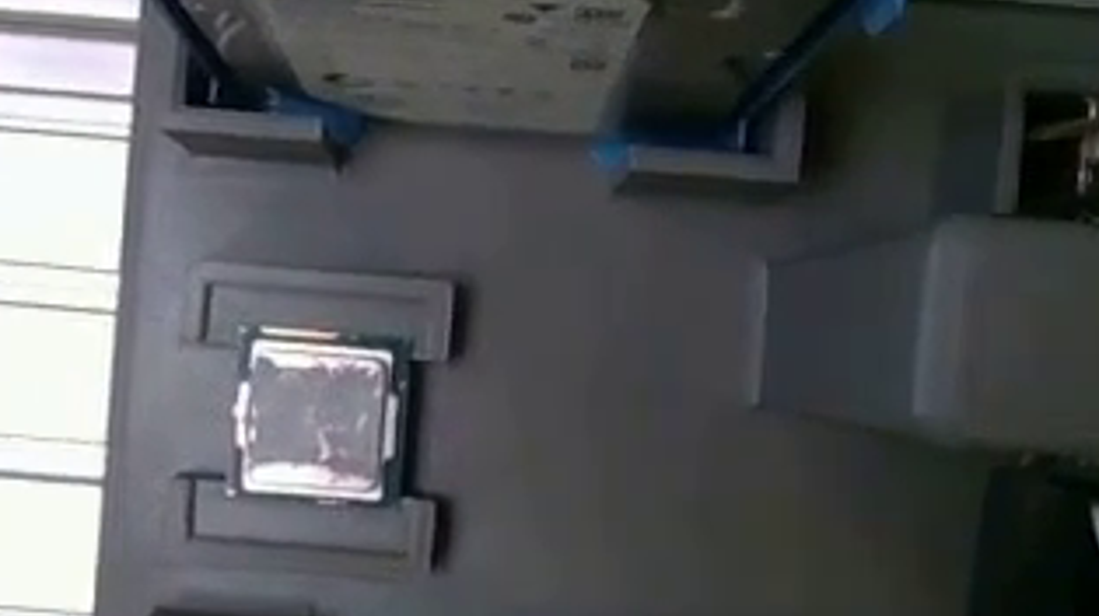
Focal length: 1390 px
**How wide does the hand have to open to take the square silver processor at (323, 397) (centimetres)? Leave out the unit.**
3.5

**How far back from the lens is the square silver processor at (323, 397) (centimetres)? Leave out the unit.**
29.5

